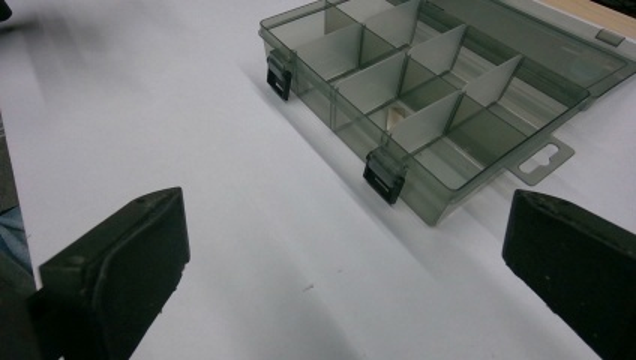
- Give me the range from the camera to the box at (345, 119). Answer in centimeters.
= 21.1
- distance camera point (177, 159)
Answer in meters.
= 0.226
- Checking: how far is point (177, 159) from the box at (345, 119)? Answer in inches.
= 4.7
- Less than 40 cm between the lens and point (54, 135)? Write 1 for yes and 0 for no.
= 1
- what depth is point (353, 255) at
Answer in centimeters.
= 18.5
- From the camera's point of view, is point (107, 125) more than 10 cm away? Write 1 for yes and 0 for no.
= 1
